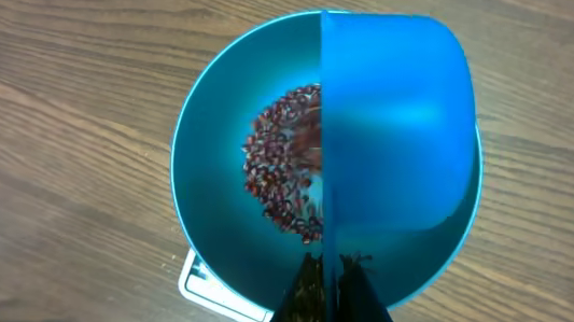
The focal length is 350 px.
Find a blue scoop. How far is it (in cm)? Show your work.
Position in the image: (397, 87)
Edge pixels: (396, 15), (400, 230)
Span in pixels = sqrt((400 - 396)**2 + (230 - 15)**2) = 215 px
True span ~ 6.1 cm
Distance from the camera = focal length * true span / span in pixels = 350 * 6.1 / 215 = 9.9 cm
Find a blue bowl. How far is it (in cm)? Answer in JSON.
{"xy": [265, 65], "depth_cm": 21.8}
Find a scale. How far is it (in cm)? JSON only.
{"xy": [204, 290], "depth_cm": 26.9}
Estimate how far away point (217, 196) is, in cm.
21.8
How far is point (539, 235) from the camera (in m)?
0.283
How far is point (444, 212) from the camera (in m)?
0.098
